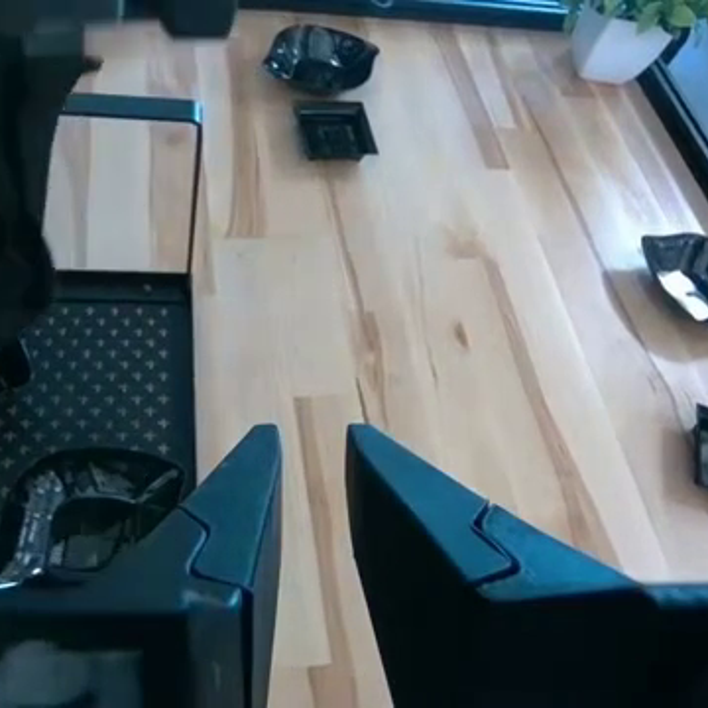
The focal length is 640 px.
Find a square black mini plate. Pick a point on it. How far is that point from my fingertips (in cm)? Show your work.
Where the fingertips would meet: at (330, 460), depth ≈ 10.9 cm
Square black mini plate: at (333, 120), depth ≈ 53.2 cm
Ahead = object depth - fingertip depth = 53.2 - 10.9 = 42.3 cm
Right of the fingertips ≈ 4.4 cm
Down from the fingertips ≈ -21.0 cm
Total distance = sqrt(ahead^2 + right^2 + down^2) = sqrt(42.3^2 + 4.4^2 + (-21.0)^2) = 47.4 cm
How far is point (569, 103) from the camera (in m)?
0.611
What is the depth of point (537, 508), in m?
0.398
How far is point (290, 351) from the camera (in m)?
0.428
